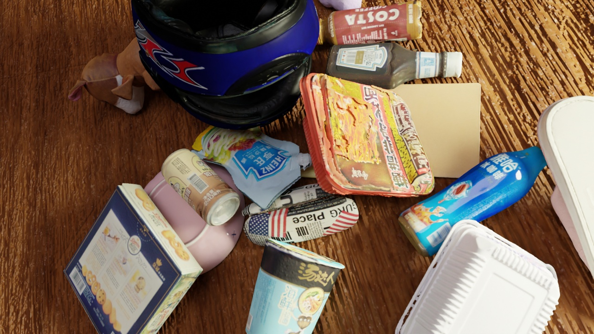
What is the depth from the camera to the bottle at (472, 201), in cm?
53.6
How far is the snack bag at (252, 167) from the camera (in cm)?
63.4
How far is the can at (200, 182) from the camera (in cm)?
60.8
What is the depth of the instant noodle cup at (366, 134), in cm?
55.7
